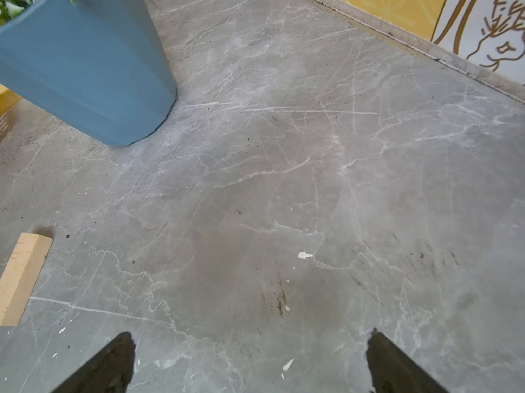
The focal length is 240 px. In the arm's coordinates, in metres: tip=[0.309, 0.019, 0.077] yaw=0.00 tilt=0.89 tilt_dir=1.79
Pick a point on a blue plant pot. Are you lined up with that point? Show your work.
Blue plant pot: pixel (79, 56)
Going straight down, the gripper lands at: (274, 335)
Gap right in the picture ~ -0.113 m
Gap up in the picture ~ 0.164 m
Picture right, in the arm's axes = (cos(yaw), sin(yaw)) = (cos(0.00), sin(0.00)) = (1.000, 0.000)
Picture up, in the arm's axes = (-sin(yaw), cos(yaw)) = (0.000, 1.000)
Move = gap right * picture right + gap up * picture up = -0.113 * (1.000, 0.000) + 0.164 * (0.000, 1.000) = (-0.113, 0.164) m
Target = tip + move = (0.309, 0.019) + (-0.113, 0.164) = (0.196, 0.183) m
Distance to move = sqrt((-0.113)**2 + 0.164**2) = 0.199 m
Lined up (within 0.02 m)? 0.199 >= 0.02, so no
